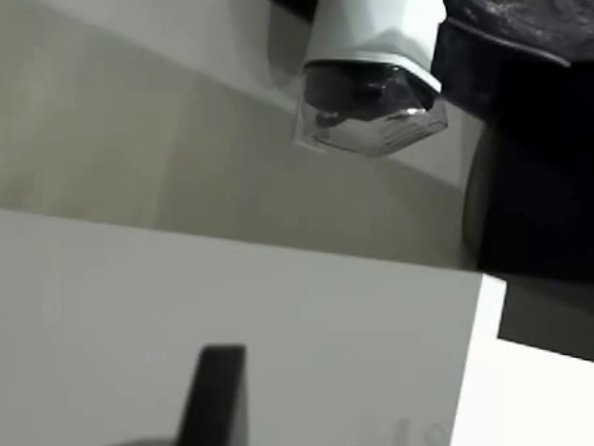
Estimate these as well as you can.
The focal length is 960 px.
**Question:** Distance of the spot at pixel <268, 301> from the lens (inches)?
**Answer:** ~15.6 inches

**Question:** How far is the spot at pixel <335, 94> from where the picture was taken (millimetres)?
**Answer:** ~1234 millimetres

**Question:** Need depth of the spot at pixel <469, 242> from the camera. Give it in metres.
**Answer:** ~1.652 metres

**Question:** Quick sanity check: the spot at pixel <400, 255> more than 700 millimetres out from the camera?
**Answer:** yes

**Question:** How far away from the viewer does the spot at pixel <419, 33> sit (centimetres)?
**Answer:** ~115.6 centimetres

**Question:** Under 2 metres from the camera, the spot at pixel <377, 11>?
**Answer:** yes

